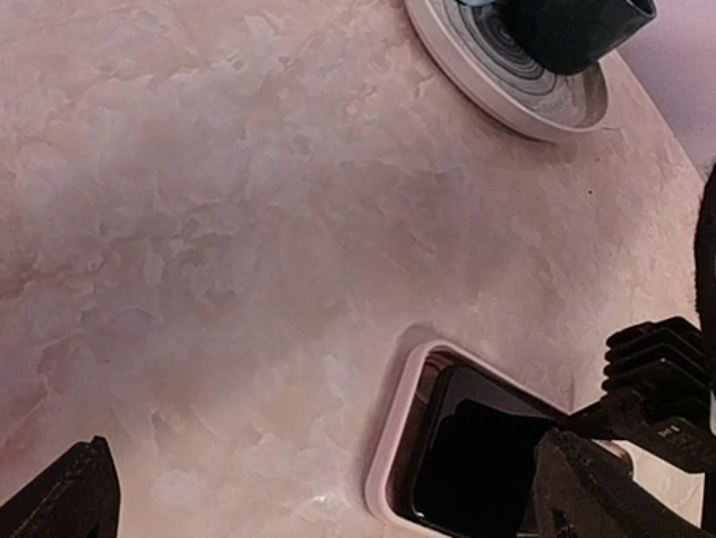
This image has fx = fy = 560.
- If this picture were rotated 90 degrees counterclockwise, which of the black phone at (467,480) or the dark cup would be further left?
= the dark cup
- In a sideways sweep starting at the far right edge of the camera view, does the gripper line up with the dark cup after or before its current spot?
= before
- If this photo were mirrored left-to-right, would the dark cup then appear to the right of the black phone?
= no
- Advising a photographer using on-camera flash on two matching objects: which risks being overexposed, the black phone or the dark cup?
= the black phone
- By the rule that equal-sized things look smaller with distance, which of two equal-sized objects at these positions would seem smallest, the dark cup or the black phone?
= the dark cup
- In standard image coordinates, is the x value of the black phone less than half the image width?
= no
